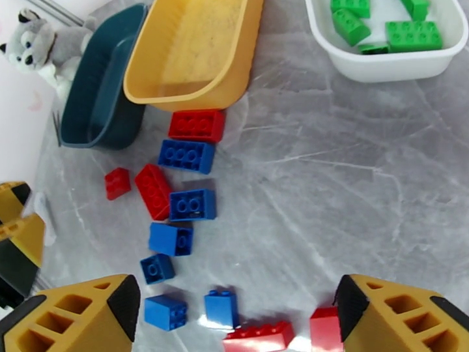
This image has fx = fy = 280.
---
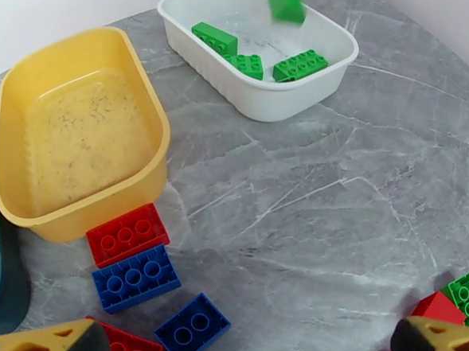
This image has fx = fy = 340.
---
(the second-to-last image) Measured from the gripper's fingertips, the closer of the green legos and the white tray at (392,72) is the white tray.
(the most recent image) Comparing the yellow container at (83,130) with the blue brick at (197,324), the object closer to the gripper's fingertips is the blue brick.
